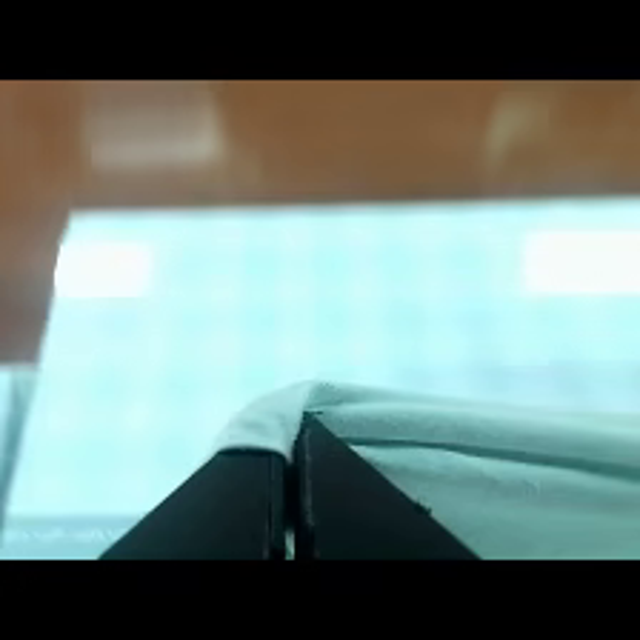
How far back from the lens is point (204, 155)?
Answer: Roughly 671mm.
